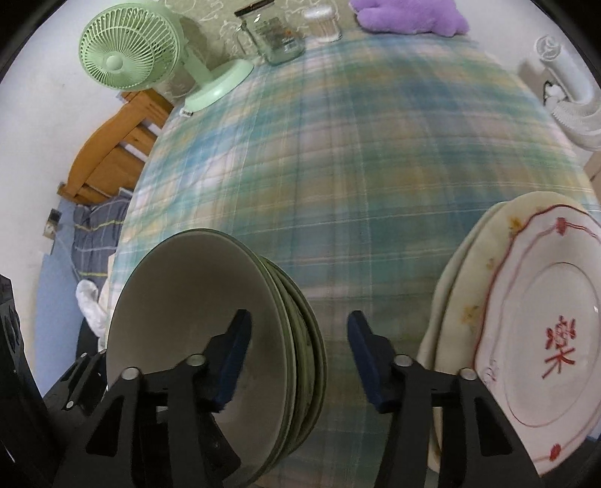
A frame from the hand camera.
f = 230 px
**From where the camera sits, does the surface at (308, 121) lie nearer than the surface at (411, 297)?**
no

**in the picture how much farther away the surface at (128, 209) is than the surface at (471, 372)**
I'd say 27.8 centimeters.

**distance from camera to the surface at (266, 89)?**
That's 28.9 centimeters.

